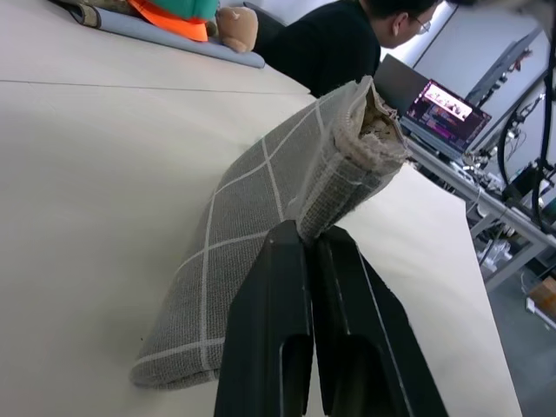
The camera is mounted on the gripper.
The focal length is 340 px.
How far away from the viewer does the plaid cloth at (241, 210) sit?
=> 154 millimeters.
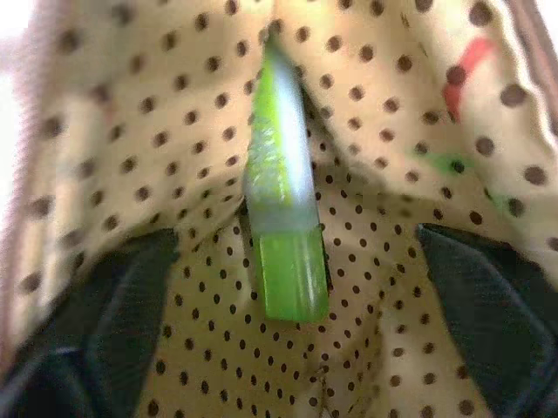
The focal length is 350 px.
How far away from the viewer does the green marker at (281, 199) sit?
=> 117 millimeters.
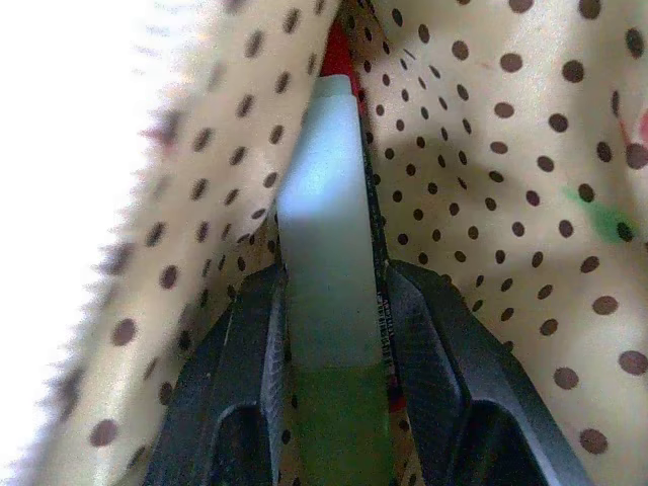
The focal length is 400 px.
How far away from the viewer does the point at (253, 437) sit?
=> 61 millimeters.
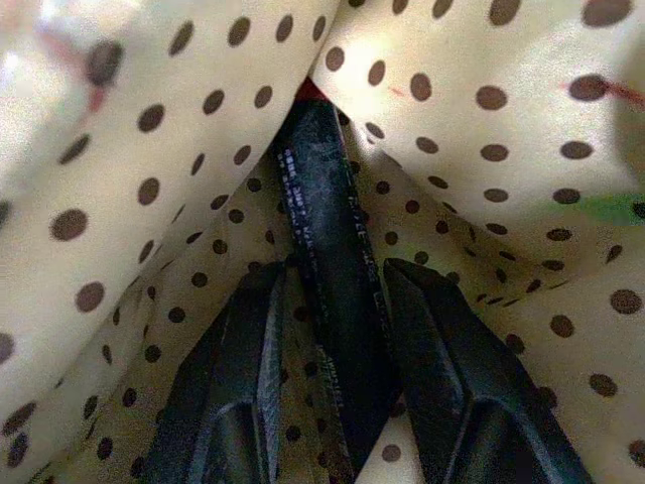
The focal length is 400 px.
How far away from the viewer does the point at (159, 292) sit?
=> 102 millimeters.
